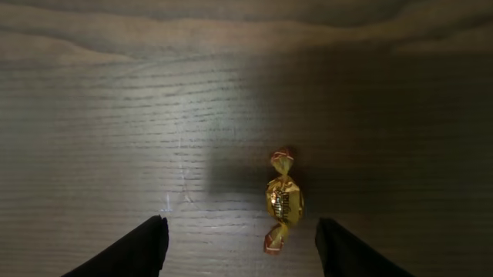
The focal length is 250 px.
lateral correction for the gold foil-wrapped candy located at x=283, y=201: Right
